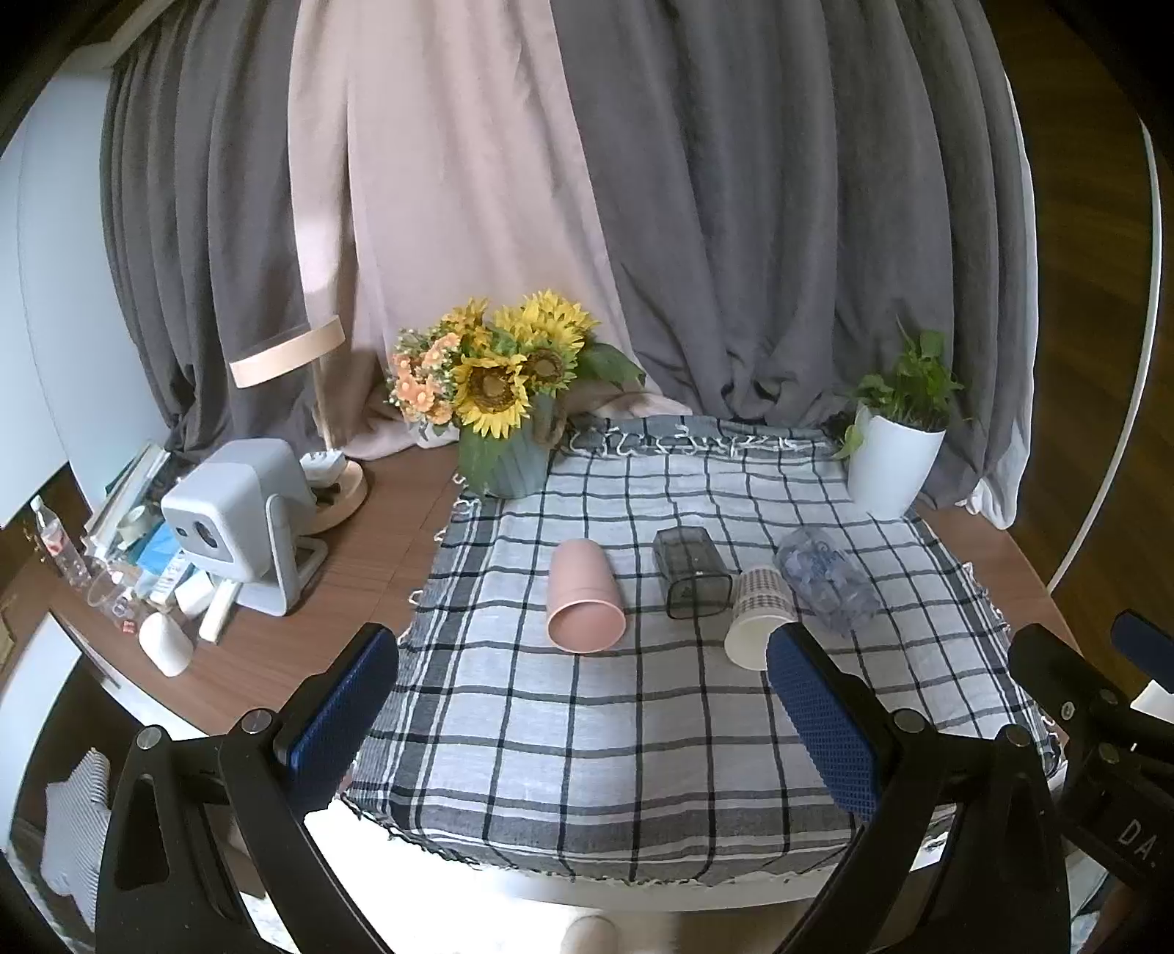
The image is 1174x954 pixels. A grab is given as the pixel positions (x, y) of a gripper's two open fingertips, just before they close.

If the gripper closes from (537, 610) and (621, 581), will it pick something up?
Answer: Yes

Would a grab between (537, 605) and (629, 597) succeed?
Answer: Yes

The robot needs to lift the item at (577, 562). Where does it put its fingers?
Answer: [[539, 590], [625, 586]]

